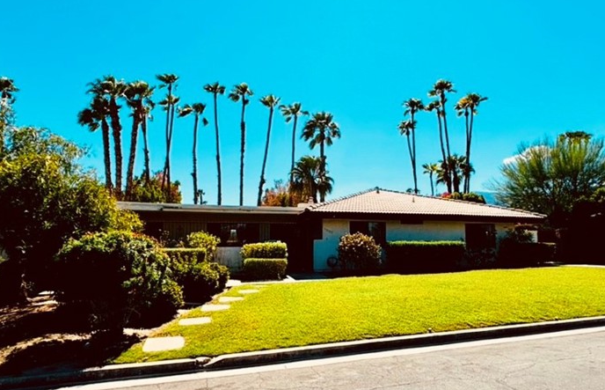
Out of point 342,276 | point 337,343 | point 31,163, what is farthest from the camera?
point 342,276

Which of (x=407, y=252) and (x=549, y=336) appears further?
(x=407, y=252)

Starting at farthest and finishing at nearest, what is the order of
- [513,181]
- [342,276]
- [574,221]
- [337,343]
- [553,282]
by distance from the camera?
[513,181]
[574,221]
[342,276]
[553,282]
[337,343]

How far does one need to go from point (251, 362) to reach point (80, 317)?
3.39m

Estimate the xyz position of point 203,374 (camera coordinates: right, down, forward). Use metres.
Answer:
(-1.38, 2.52, 6.23)

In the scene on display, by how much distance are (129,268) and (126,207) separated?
14.3 metres

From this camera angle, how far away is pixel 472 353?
6845mm

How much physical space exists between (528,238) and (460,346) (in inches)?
678

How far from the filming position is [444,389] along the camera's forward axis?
5.20 m

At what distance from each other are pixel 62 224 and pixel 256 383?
599cm

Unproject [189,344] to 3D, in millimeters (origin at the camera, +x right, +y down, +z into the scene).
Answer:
(-1817, 2414, 7151)

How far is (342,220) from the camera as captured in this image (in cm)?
2072

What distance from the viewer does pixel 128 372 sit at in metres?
6.26

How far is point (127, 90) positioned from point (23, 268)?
27.2 metres

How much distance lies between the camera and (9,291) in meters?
11.5

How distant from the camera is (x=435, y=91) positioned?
4561 cm

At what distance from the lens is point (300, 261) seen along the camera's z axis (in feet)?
72.4

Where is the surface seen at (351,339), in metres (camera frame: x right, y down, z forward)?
(0.83, 2.41, 7.30)

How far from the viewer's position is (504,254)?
2205 cm

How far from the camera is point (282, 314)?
908cm

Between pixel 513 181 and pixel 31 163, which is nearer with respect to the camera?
pixel 31 163

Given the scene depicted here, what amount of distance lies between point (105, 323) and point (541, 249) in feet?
68.7

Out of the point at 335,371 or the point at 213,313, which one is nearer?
the point at 335,371
